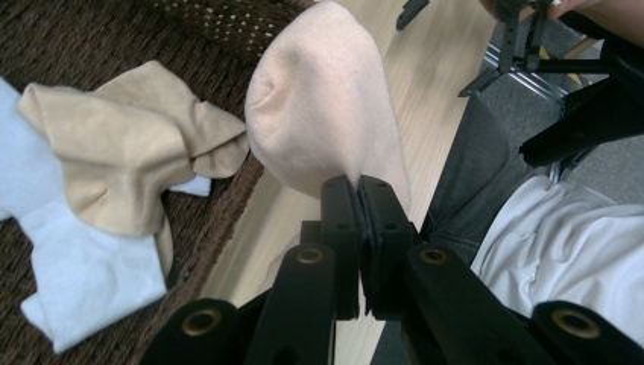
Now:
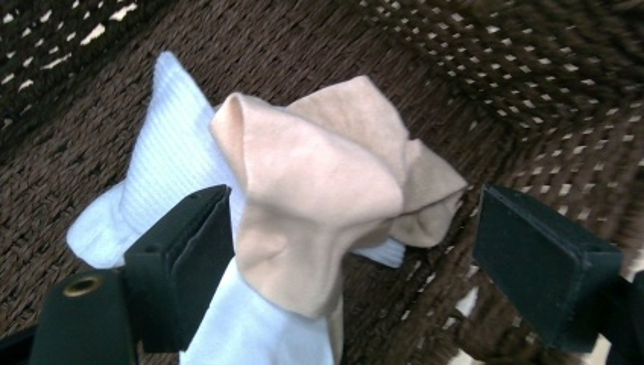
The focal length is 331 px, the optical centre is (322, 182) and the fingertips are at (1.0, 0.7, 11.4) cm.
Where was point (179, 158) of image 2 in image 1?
[5, 139]
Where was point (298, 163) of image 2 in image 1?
[94, 127]
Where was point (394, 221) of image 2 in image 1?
[195, 161]
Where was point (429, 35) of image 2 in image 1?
[205, 24]
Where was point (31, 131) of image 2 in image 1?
out of view
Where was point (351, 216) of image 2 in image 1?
[144, 159]
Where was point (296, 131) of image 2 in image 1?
[89, 105]
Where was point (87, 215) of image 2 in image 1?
out of view
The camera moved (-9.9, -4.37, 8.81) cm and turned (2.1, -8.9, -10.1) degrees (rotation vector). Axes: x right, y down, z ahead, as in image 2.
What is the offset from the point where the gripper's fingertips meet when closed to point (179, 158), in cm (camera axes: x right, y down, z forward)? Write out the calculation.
Same point in image 1: (5, 139)
Lens distortion: small
Without the rotation = (5, 139) rotated by (-2.1, 8.9, 10.1) degrees = (102, 112)
Disparity in x = 102 - 179 = -77 px
Pixels from centre = 102 - 322 = -220 px
Depth = (focal length * move right - pixels from centre * move ahead) / disparity = (331 * (-9.9) - (-220) * 8.81) / (-77) = (-3276.9 - (-1938.2)) / (-77) = -1338.7 / (-77) = 17.4 cm
Right of the camera = (x - centre x) * depth / focal length = (179 - 322) * 17.4 / 331 = -7.5 cm
Down from the camera = (y - centre y) * depth / focal length = (158 - 182) * 17.4 / 331 = -1.3 cm
Offset = (right, down, depth) - fingertips = (-7.5, -1.3, 17.4) - (1.0, 0.7, 11.4) = (-8.5, -2.0, 6.0) cm
Between the fingers? no
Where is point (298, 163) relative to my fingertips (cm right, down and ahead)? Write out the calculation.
Same point in image 1: (94, 127)
Lens distortion: small
Without the rotation = (94, 127) rotated by (-2.1, 8.9, 10.1) degrees = (175, 112)
Disparity in x = 175 - 298 = -123 px
Pixels from centre = 175 - 322 = -147 px
Depth = (focal length * move right - pixels from centre * move ahead) / disparity = (331 * (-9.9) - (-147) * 8.81) / (-123) = (-3276.9 - (-1295.07)) / (-123) = -1981.83 / (-123) = 16.1 cm
Right of the camera = (x - centre x) * depth / focal length = (298 - 322) * 16.1 / 331 = -1.2 cm
Down from the camera = (y - centre y) * depth / focal length = (163 - 182) * 16.1 / 331 = -0.9 cm
Offset = (right, down, depth) - fingertips = (-1.2, -0.9, 16.1) - (1.0, 0.7, 11.4) = (-2.2, -1.6, 4.7) cm
Between the fingers? no
